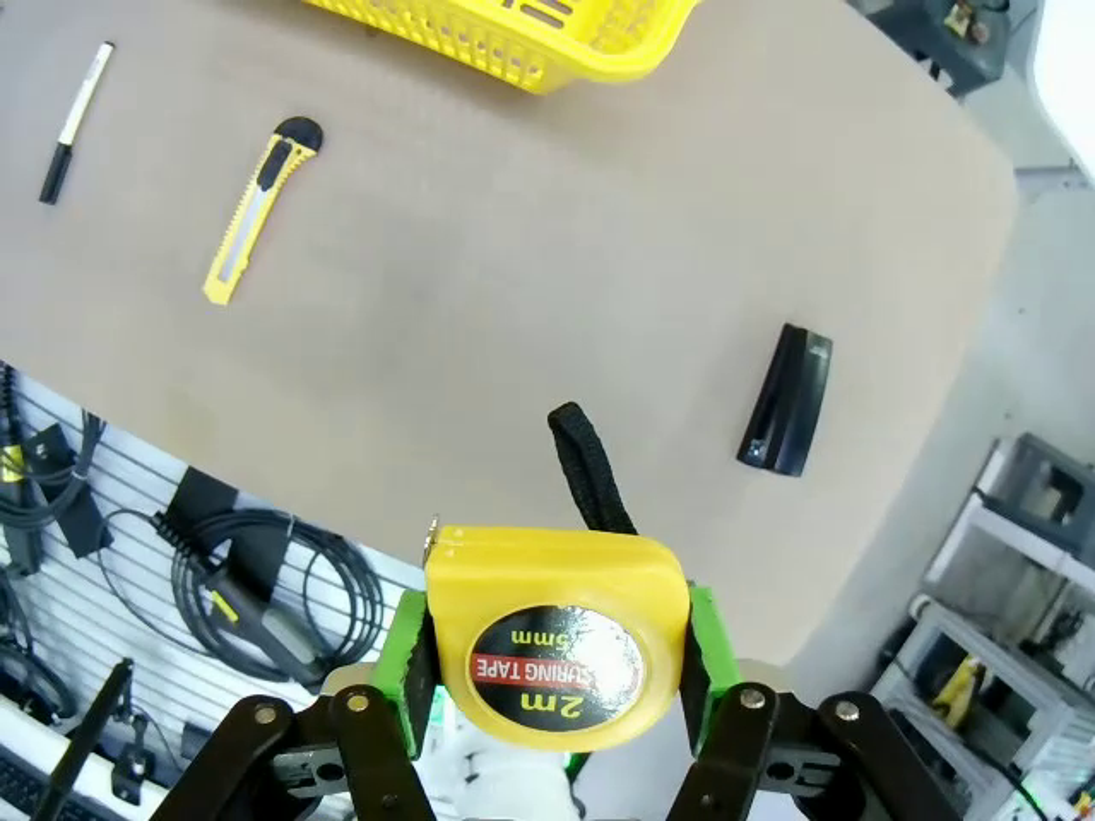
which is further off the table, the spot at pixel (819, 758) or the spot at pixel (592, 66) the spot at pixel (819, 758)
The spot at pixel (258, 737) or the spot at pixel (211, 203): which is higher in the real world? the spot at pixel (258, 737)
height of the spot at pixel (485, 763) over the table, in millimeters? 16 mm
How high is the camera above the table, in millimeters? 445 mm
